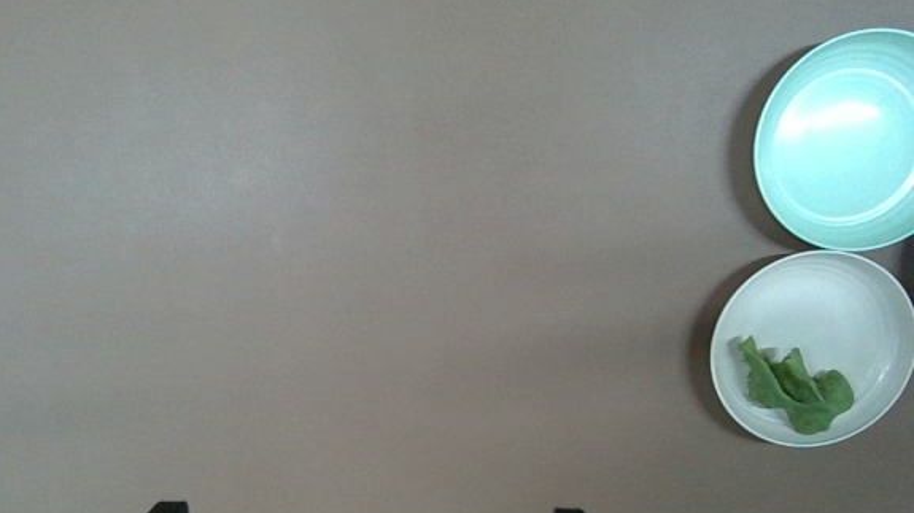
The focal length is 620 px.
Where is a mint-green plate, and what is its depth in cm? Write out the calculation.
Position in the image: (835, 138)
Edge pixels: (833, 38), (833, 248)
Size in the image = 248 - 38 = 210 px
Actual size ~ 18.9 cm
Distance from the camera = focal length * actual size / size in the image = 620 * 18.9 / 210 = 55.8 cm
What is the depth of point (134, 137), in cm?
60.0
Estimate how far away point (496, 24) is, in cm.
57.3
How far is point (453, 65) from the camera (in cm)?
58.0
